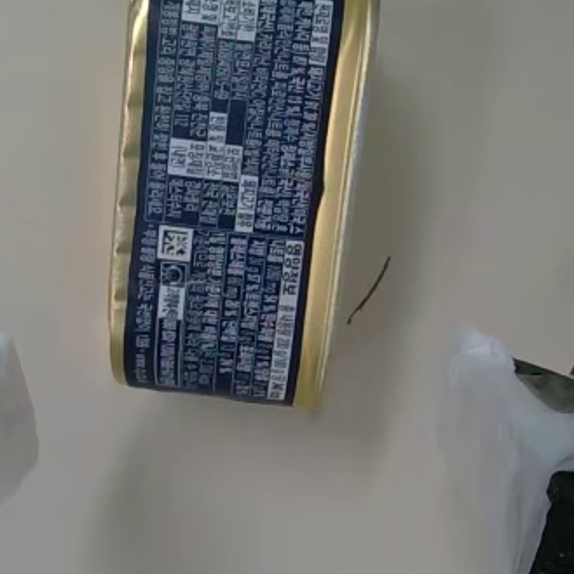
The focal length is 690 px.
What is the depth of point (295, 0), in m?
0.136
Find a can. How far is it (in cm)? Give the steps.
Location: (246, 63)
Endpoints: (116, 174), (351, 191)
Size in the image = √((351 - 116)² + (191 - 174)²) = 236 px
Physical size ≈ 5.0 cm
Depth = focal length · physical size / size in the image = 690 · 5.0 / 236 = 14.6 cm
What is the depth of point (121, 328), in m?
0.153
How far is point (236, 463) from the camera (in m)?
0.216
